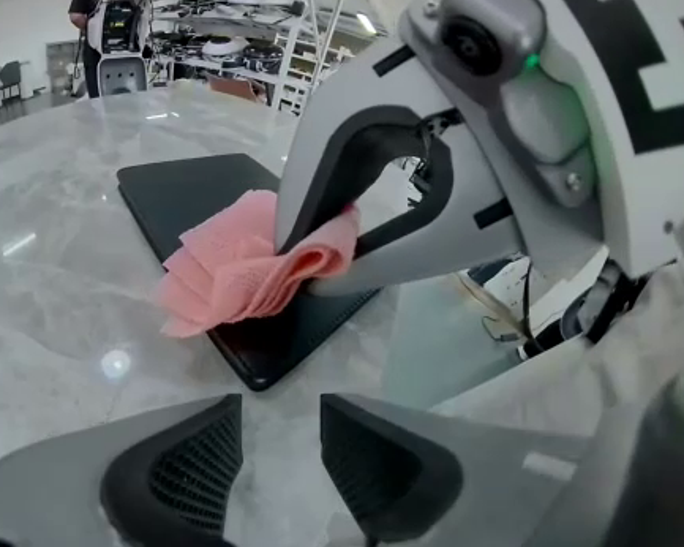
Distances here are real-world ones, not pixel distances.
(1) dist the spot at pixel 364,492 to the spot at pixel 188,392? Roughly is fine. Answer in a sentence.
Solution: The 3D distance between the spot at pixel 364,492 and the spot at pixel 188,392 comes to 8 cm.
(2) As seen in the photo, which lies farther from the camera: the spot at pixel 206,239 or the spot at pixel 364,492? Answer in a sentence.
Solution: Of the spot at pixel 206,239 and the spot at pixel 364,492, the camera is farther from the spot at pixel 206,239.
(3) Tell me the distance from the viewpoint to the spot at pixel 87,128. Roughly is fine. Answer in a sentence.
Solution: Measured from the camera, the spot at pixel 87,128 is 18 cm away.
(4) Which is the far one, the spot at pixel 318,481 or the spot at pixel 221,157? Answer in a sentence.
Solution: Of the spot at pixel 318,481 and the spot at pixel 221,157, the more remote from the camera is the spot at pixel 221,157.
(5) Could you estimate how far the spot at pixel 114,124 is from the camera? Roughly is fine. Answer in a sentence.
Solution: From where the picture was taken, the spot at pixel 114,124 is about 22 cm away.
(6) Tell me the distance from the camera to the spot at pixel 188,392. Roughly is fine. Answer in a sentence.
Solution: The spot at pixel 188,392 has a depth from the camera of 9 cm.
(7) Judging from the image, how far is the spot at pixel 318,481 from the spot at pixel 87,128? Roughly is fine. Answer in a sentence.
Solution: Between the spot at pixel 318,481 and the spot at pixel 87,128, the distance is 47 cm.
